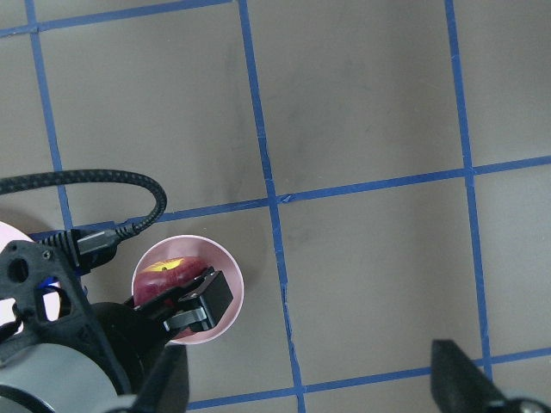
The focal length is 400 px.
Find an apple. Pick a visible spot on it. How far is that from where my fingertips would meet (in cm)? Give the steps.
Where the fingertips would meet: at (306, 351), depth ≈ 16.0 cm
Apple: at (173, 275), depth ≈ 38.4 cm
Ahead = object depth − fingertip depth = 38.4 − 16.0 = 22.4 cm
Right of the fingertips ≈ -11.1 cm
Down from the fingertips ≈ 0.8 cm
Total distance = √(ahead² + right² + down²) = √(22.4² + (-11.1)² + 0.8²) = 25.0 cm
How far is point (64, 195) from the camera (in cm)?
46.6
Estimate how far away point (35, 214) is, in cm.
46.8
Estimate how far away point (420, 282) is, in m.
0.479
